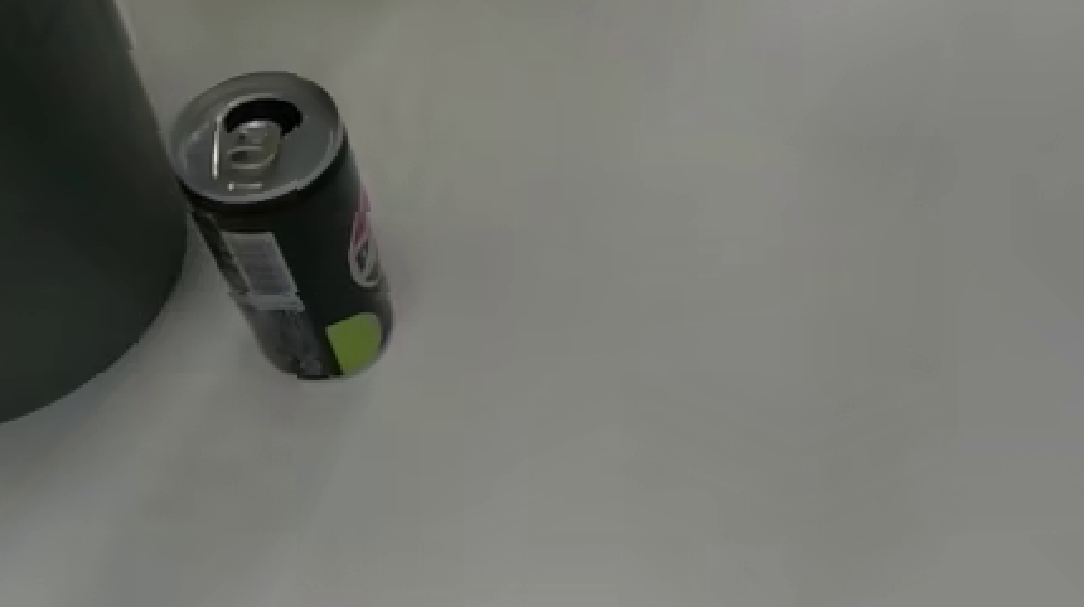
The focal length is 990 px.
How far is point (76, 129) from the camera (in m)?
0.305
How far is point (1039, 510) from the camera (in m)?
0.340
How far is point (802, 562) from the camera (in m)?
0.330
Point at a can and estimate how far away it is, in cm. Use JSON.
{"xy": [278, 190], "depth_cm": 28.5}
